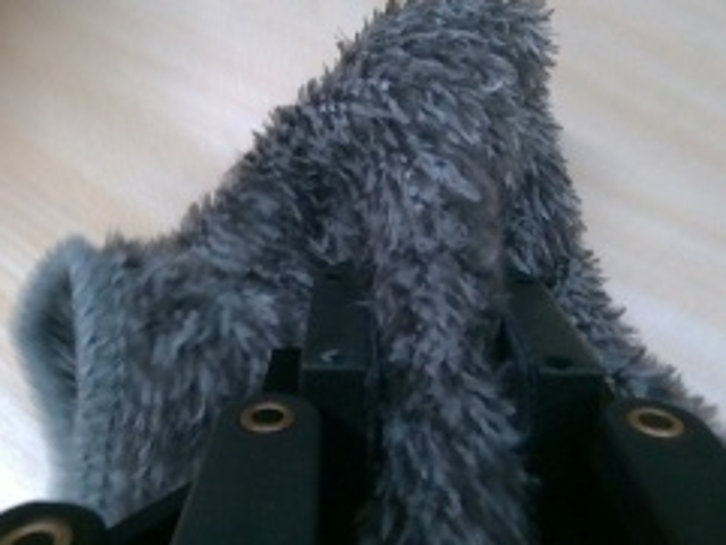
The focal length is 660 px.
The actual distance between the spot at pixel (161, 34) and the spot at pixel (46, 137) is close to 41mm.
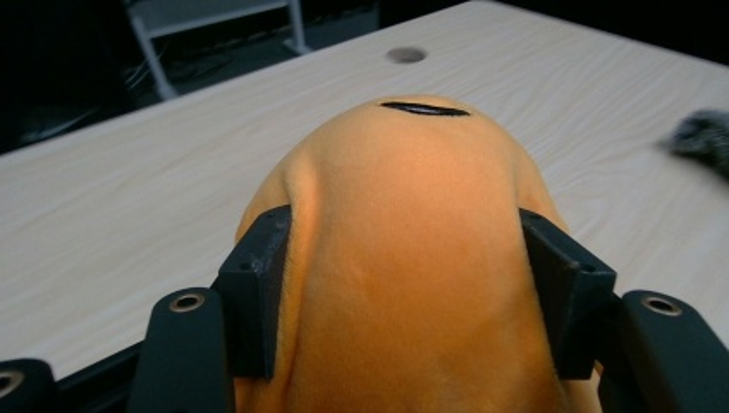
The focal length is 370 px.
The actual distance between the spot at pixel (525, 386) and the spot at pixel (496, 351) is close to 8mm.
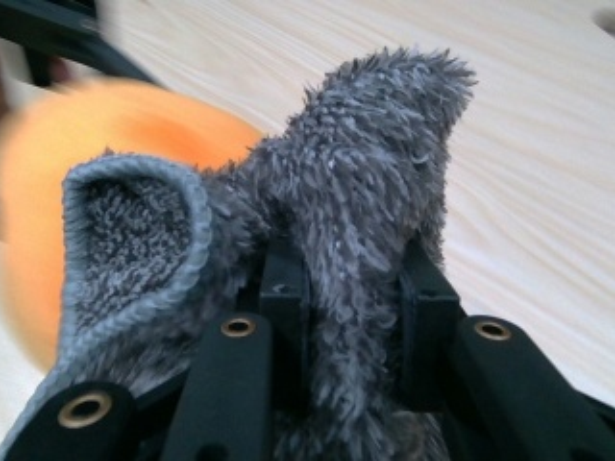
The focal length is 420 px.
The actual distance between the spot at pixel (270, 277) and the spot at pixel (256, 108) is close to 249mm.
